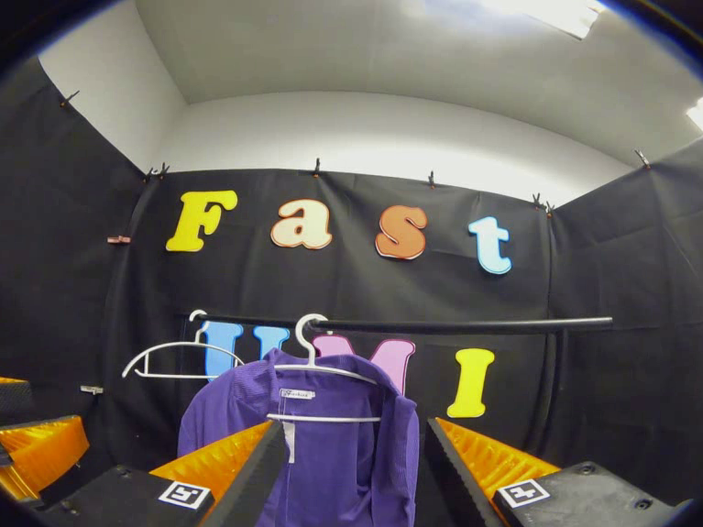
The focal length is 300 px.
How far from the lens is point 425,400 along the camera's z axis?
32.74 inches

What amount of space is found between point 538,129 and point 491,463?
2.913 metres

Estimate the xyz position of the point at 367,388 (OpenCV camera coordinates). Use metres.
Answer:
(0.025, 0.229, 0.438)

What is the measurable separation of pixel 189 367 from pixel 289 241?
626 millimetres

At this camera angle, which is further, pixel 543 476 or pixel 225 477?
pixel 225 477

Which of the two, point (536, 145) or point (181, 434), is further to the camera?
point (536, 145)

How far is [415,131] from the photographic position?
1.770 metres

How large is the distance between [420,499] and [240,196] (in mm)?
1524

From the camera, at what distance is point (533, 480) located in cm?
6.0

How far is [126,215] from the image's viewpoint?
97.4 centimetres

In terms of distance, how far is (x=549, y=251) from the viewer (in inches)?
45.03

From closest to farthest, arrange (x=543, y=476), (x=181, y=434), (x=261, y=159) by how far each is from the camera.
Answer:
(x=543, y=476), (x=181, y=434), (x=261, y=159)

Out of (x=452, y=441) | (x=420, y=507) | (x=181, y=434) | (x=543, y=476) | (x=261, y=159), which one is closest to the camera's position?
(x=543, y=476)

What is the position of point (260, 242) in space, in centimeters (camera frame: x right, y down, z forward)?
(-33.2, -9.2, 104.2)

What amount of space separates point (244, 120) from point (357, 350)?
1832 mm

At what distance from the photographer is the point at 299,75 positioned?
176.2 cm

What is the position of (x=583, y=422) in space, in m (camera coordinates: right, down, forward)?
(0.821, 0.596, 0.634)

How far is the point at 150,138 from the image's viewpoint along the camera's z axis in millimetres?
1514

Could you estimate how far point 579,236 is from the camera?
1.021 m

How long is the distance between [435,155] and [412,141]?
183mm

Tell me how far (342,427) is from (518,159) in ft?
7.067

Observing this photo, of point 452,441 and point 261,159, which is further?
point 261,159

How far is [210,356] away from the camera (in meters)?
0.858
